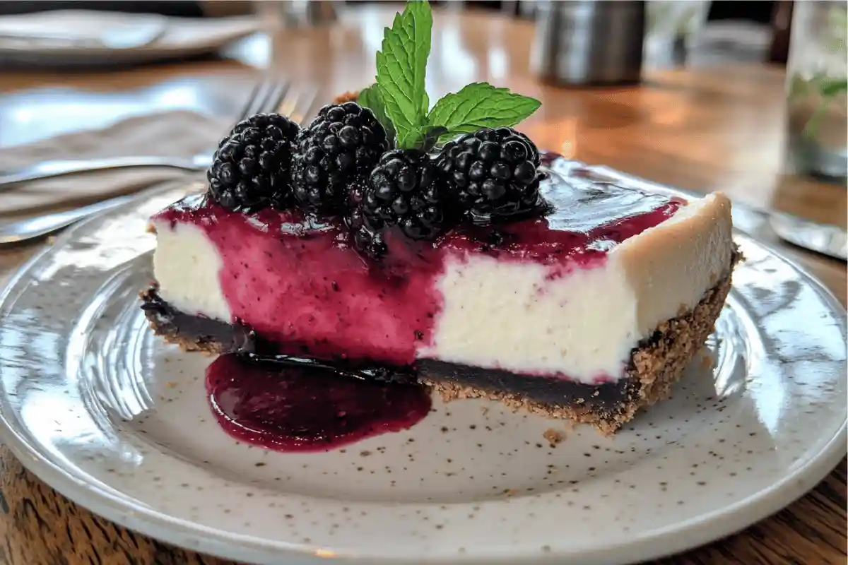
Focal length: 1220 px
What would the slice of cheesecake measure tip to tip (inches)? Around 5 in.
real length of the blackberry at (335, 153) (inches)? Around 1 in.
